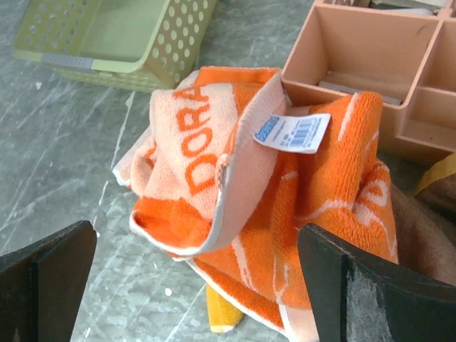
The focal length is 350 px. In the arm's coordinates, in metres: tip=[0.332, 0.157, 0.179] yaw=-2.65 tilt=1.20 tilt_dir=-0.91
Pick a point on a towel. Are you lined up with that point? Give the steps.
Towel: pixel (229, 192)
Spot straight below the gripper: (256, 251)
Gap right in the image ≈ 0.006 m (as if seen from straight overhead; perspective puts the point's pixel left of the landing spot)
Gap up in the image ≈ 0.023 m
Image right, in the arm's axes = (cos(yaw), sin(yaw)) = (cos(-2.65), sin(-2.65)) = (-0.882, -0.472)
Image up, in the arm's axes = (-sin(yaw), cos(yaw)) = (0.472, -0.882)
Move = gap right · image right + gap up · image up = 0.006 · (-0.882, -0.472) + 0.023 · (0.472, -0.882) = (0.006, -0.023) m
Target = tip + move = (0.332, 0.157) + (0.006, -0.023) = (0.338, 0.134) m
Distance to move = √(0.006² + (-0.023)²) = 0.024 m
Lined up (within 0.02 m)? 0.024 ≥ 0.02, so no
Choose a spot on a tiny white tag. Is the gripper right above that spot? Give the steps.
Tiny white tag: pixel (288, 133)
Spot straight below the gripper: (256, 251)
Gap right in the image ≈ 0.033 m
Gap up in the image ≈ 0.060 m
Image right, in the arm's axes = (cos(yaw), sin(yaw)) = (cos(-2.65), sin(-2.65)) = (-0.882, -0.472)
Image up, in the arm's axes = (-sin(yaw), cos(yaw)) = (0.472, -0.882)
Move = gap right · image right + gap up · image up = 0.033 · (-0.882, -0.472) + 0.060 · (0.472, -0.882) = (-0.001, -0.068) m
Target = tip + move = (0.332, 0.157) + (-0.001, -0.068) = (0.331, 0.089) m
Distance to move = √((-0.001)² + (-0.068)²) = 0.068 m
Lined up (within 0.02 m)? 0.068 ≥ 0.02, so no
